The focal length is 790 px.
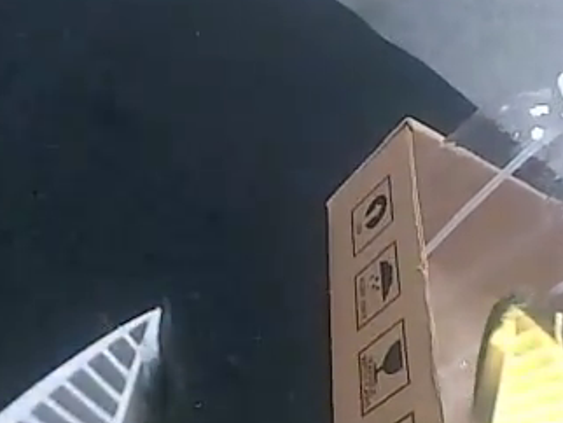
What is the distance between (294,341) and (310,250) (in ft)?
0.15

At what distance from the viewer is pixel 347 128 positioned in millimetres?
382

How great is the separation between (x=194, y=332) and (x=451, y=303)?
11.9 centimetres

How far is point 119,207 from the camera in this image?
10.54 inches

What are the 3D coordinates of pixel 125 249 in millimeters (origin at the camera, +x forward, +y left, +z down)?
(258, 51, 12)

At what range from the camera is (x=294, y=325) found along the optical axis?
0.28 m

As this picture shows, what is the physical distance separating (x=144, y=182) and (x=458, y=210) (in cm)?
11.7

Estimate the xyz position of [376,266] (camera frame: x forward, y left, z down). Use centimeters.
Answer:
(27.0, -3.2, 1.9)

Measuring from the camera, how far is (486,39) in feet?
1.71

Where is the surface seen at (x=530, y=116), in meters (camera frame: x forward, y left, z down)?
(0.256, -0.080, -0.030)

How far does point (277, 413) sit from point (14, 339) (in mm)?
85

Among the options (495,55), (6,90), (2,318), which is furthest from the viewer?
(495,55)

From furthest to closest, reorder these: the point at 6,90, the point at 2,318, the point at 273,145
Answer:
the point at 273,145 → the point at 6,90 → the point at 2,318

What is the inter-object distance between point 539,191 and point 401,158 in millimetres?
49

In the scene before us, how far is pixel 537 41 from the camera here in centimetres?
51.0

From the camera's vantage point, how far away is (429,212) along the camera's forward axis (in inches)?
12.04

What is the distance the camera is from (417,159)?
29.8cm

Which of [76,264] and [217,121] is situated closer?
[76,264]

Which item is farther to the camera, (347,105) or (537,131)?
(347,105)

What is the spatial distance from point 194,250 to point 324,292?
0.180 ft

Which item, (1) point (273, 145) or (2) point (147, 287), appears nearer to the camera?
(2) point (147, 287)

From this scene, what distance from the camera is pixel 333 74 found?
1.328 feet

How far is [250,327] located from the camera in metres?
0.27
